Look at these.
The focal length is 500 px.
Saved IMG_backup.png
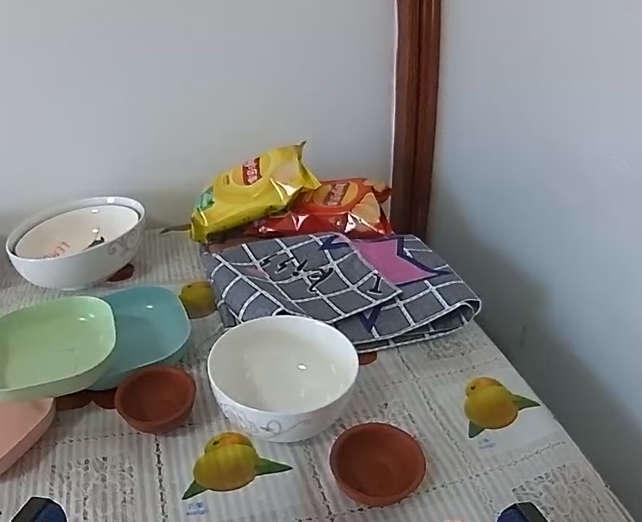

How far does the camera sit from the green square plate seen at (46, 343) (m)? 0.445 m
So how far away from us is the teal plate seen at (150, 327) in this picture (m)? 0.517 m
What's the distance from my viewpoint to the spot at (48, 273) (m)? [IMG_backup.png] 0.546 m
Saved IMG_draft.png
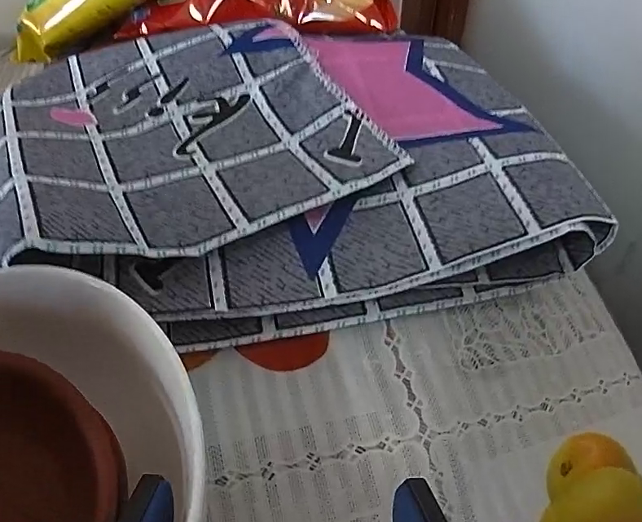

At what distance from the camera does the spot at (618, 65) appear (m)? 0.300 m
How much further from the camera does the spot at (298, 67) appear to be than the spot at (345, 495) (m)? 0.084 m
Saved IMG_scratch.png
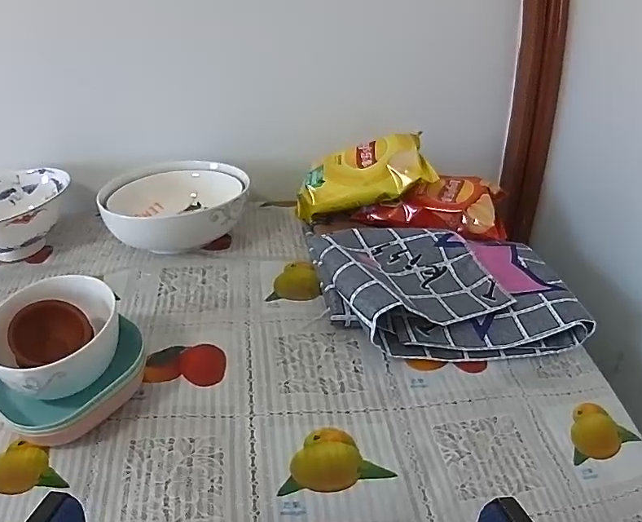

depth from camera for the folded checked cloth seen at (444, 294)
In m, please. 0.503 m
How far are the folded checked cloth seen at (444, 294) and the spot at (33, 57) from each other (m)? 0.638 m
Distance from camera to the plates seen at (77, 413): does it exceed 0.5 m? No
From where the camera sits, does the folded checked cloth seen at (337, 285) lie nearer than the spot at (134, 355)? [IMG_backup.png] No
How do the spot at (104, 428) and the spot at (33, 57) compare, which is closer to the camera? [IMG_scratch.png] The spot at (104, 428)
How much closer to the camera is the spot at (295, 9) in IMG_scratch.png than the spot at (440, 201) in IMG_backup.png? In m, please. 0.172 m
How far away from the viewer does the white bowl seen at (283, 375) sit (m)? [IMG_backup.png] 0.436 m
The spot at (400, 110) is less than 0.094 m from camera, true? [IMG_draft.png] No
